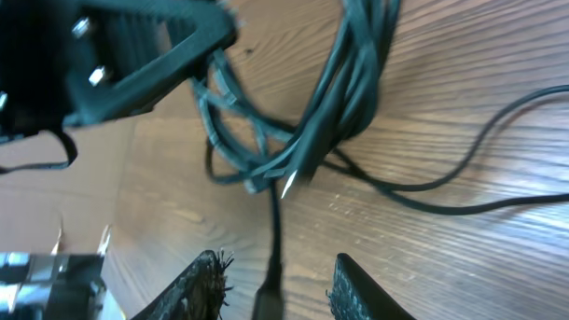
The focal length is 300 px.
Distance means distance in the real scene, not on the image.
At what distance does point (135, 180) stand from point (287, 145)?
0.72 m

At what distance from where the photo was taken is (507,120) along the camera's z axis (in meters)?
0.21

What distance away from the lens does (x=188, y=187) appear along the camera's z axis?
536 mm

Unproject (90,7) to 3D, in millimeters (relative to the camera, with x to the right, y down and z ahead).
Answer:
(-85, -67, 129)

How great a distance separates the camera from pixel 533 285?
18.8 centimetres

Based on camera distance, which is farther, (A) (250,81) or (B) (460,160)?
(A) (250,81)

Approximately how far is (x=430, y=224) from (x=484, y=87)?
0.367ft

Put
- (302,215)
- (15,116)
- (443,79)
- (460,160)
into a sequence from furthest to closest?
(302,215), (443,79), (460,160), (15,116)

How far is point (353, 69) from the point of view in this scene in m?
0.10

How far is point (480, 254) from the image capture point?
0.690 feet

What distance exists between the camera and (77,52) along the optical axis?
0.13 meters

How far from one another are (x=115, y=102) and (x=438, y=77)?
0.24 m

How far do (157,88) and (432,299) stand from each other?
235 mm

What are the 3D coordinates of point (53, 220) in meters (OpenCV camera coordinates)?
(-0.567, 0.149, 0.732)

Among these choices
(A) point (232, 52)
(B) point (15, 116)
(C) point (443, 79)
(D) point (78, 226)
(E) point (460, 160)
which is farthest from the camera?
(D) point (78, 226)

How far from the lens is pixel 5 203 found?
658 millimetres

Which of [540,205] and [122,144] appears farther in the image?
[122,144]

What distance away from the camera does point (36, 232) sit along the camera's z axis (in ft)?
2.33

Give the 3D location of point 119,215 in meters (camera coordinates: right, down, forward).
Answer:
(-0.427, 0.143, 0.778)

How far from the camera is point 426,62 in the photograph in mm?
263

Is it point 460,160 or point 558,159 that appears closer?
point 558,159

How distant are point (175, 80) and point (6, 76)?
0.07 metres

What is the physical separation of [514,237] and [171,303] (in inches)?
8.76
